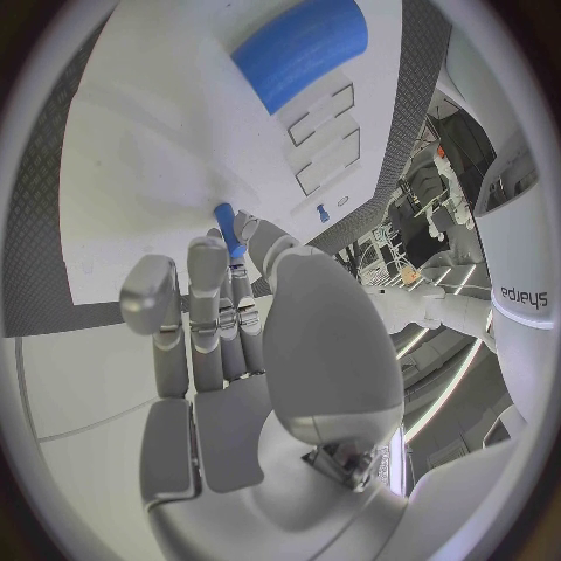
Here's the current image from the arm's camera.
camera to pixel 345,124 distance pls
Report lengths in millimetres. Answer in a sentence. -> The distance from the camera to pixel 345,124 is 96mm.
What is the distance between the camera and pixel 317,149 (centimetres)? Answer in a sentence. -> The distance between the lens and pixel 317,149 is 11cm.
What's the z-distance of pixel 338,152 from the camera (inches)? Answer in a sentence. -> From where the picture was taken, pixel 338,152 is about 5in away.
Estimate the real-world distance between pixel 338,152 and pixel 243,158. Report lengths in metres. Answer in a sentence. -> Pixel 243,158 lies at a distance from pixel 338,152 of about 0.09m.
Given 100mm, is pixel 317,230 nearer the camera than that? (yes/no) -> no
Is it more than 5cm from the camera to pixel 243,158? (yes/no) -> yes
